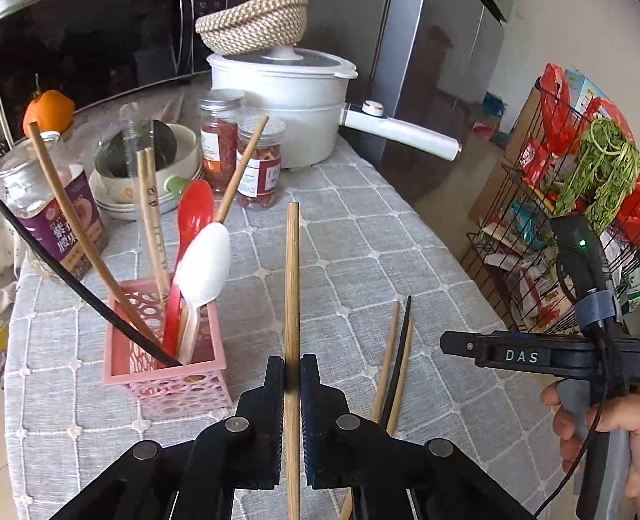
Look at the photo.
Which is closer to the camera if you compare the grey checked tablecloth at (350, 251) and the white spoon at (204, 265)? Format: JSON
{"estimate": "white spoon"}
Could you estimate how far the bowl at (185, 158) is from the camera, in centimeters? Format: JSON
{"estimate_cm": 34.4}
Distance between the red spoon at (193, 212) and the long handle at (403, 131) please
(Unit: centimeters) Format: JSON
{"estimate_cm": 40.2}
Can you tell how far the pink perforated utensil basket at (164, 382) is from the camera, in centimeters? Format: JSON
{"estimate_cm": 16.0}
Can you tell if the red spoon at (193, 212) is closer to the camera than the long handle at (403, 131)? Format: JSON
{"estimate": true}
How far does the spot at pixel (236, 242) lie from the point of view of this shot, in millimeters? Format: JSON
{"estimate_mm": 360}
